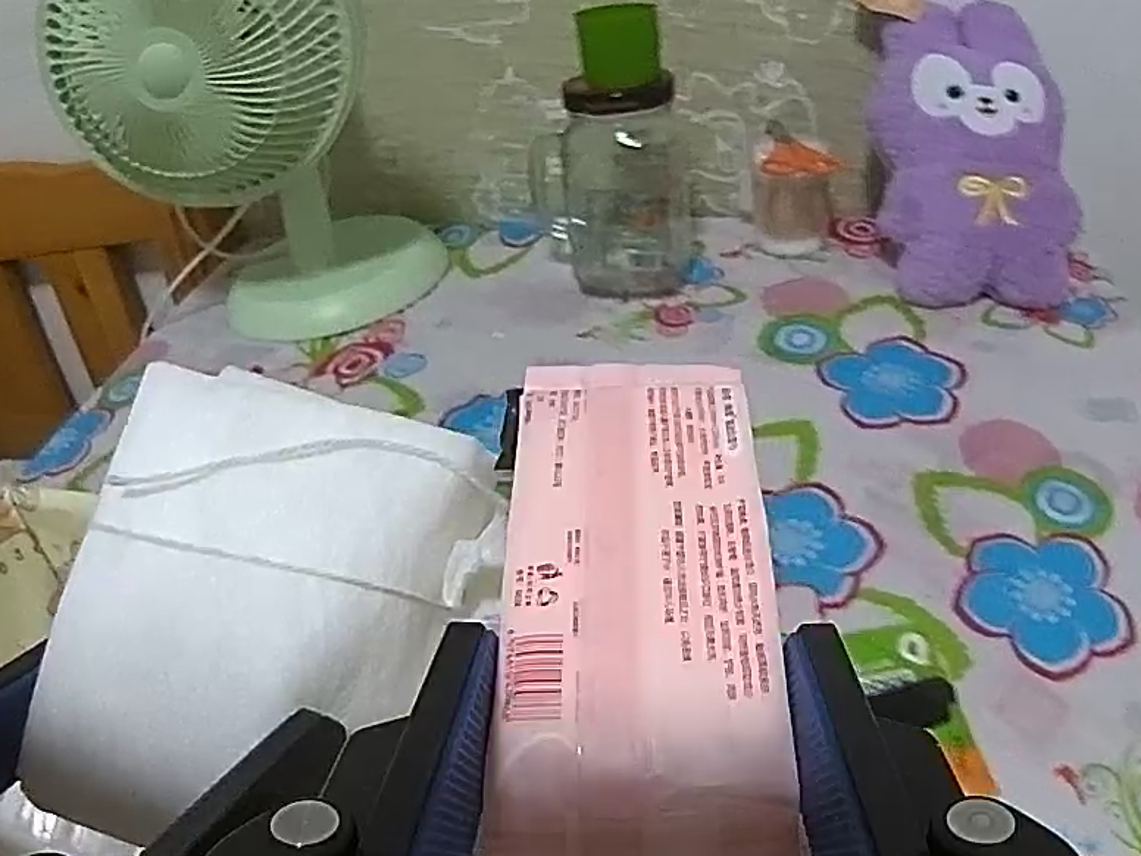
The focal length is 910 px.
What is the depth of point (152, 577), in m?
0.13
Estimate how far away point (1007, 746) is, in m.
0.30
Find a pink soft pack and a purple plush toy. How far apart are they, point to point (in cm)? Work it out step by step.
Pink soft pack: pixel (641, 731), depth ~ 10.8 cm
Purple plush toy: pixel (968, 106), depth ~ 53.1 cm
Difference across the image ~ 32.1 cm
Depth difference = 53.1 - 10.8 = 42.3 cm
Straight-line distance = sqrt(difference across the image**2 + depth difference**2) = sqrt(32.1**2 + 42.3**2) = 53.1 cm
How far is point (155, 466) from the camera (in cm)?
14.1
